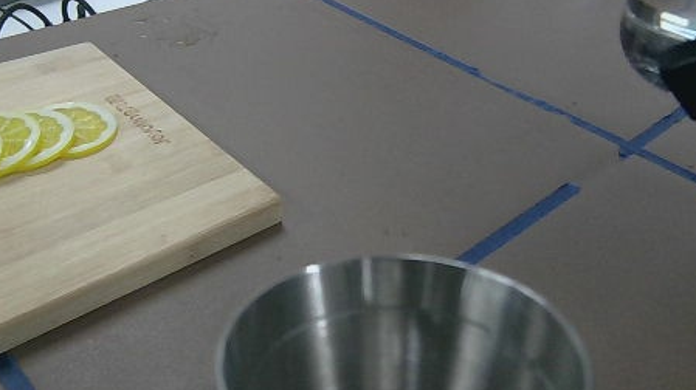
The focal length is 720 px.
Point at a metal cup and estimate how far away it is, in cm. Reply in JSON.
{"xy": [410, 387], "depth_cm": 18.4}
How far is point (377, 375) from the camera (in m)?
0.183
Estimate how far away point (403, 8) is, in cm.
67.3
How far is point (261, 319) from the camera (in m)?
0.166
